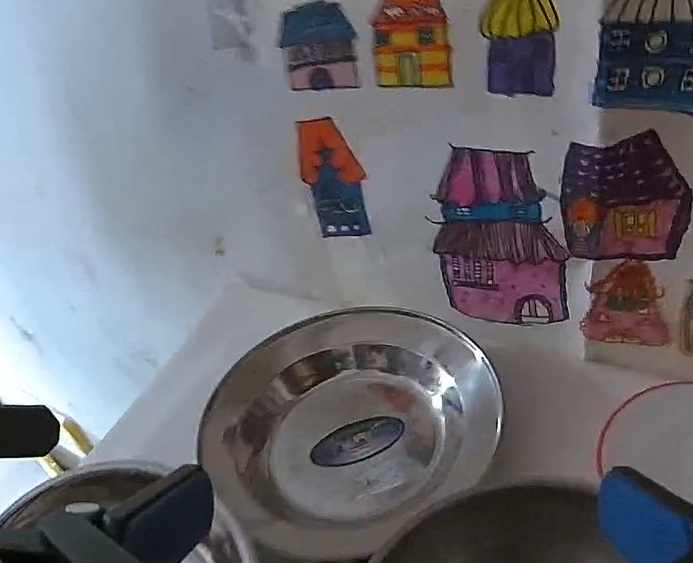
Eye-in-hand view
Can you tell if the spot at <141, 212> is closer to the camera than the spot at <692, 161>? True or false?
False
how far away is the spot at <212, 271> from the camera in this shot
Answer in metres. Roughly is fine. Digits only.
0.47
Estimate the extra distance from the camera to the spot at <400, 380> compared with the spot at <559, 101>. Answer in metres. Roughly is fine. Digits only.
0.09
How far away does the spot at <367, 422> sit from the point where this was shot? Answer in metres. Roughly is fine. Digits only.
0.32
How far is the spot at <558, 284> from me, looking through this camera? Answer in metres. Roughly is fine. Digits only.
0.31
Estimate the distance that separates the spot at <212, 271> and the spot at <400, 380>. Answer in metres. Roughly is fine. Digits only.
0.20
